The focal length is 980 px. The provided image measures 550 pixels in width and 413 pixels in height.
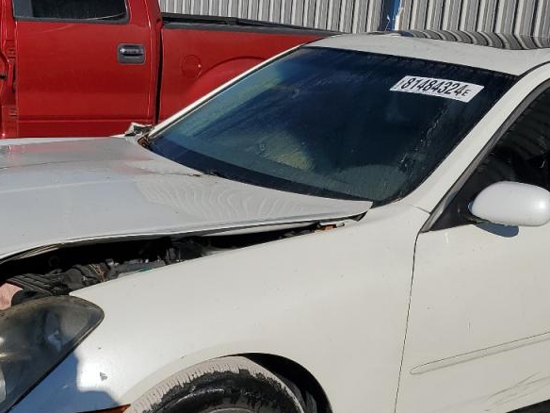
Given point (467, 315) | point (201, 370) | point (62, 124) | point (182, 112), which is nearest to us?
point (201, 370)

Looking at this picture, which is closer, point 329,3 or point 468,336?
point 468,336

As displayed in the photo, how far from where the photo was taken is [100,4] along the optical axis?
6.90 metres

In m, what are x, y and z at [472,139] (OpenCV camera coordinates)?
(0.69, -0.23, 3.45)

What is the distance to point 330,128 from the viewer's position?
3823 millimetres

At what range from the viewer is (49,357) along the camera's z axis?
99.0 inches

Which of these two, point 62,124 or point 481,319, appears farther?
point 62,124

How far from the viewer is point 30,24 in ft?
21.2

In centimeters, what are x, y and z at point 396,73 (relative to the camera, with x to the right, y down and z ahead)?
(49, -53, 397)

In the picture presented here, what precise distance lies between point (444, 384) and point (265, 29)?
4.88 metres

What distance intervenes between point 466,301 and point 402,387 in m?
0.36

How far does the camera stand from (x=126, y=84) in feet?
22.7

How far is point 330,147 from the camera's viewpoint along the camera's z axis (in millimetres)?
3727

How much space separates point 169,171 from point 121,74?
3226mm

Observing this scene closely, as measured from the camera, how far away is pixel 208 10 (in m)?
16.2

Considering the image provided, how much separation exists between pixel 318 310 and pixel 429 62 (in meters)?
1.47

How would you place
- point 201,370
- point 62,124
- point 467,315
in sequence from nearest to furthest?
point 201,370, point 467,315, point 62,124

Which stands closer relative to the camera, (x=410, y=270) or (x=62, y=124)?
(x=410, y=270)

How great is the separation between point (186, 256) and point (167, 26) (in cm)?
426

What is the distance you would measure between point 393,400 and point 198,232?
0.86m

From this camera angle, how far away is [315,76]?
421 centimetres

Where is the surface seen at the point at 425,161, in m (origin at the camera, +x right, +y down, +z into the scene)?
(0.53, -0.16, 3.45)

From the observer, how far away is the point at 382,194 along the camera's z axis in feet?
11.1
